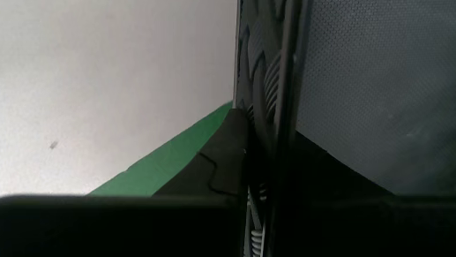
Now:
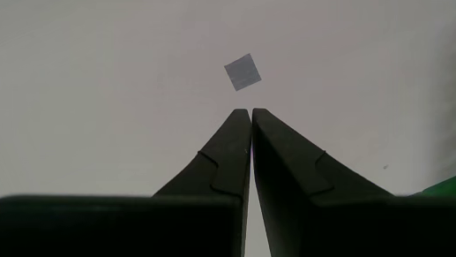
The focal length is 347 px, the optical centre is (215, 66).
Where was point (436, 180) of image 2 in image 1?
[143, 146]
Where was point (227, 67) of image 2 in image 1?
out of view
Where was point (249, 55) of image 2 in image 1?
out of view
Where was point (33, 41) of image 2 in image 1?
out of view
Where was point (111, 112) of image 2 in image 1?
out of view
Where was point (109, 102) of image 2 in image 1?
out of view
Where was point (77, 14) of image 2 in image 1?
out of view
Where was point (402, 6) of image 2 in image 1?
out of view
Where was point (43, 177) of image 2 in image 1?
out of view
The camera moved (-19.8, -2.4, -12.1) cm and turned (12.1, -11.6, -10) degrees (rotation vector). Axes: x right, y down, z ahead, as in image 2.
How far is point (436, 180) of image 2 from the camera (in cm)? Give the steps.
Same point in image 1: (143, 146)
Lens distortion: small
Corrected for the turn = (143, 146) rotated by (-12.1, 11.6, 10) degrees = (192, 216)
Shift in x = 192 - 436 = -244 px
Pixels from centre = 192 - 215 = -23 px
Depth = (focal length × move right - pixels from centre × move ahead) / shift = (347 × (-19.8) - (-23) × (-12.1)) / (-244) = (-6870.6 - 278.3) / (-244) = -7148.9 / (-244) = 29.3 cm
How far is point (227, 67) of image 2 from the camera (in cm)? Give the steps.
Same point in image 1: out of view, so can't triangulate
Estimated depth ≈ 29.5 cm
